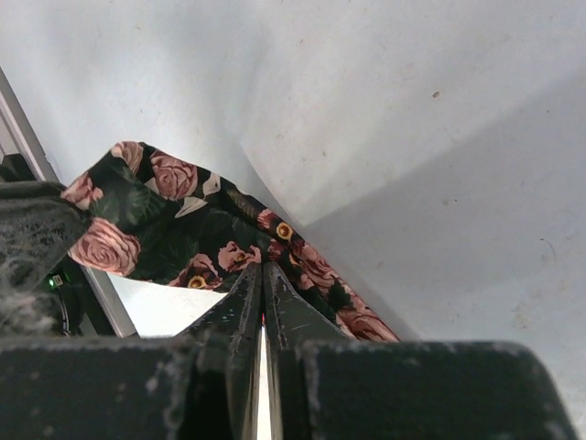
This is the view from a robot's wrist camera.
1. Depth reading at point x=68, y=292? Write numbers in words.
Twenty-five centimetres.
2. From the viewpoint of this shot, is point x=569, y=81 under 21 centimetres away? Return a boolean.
True
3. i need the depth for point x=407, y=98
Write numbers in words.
Eleven centimetres.
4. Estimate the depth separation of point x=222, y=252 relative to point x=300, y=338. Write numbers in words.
Five centimetres.
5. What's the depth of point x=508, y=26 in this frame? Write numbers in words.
Nine centimetres.
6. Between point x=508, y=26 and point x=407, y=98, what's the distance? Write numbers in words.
Three centimetres.
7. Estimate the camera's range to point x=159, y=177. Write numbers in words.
Twelve centimetres.
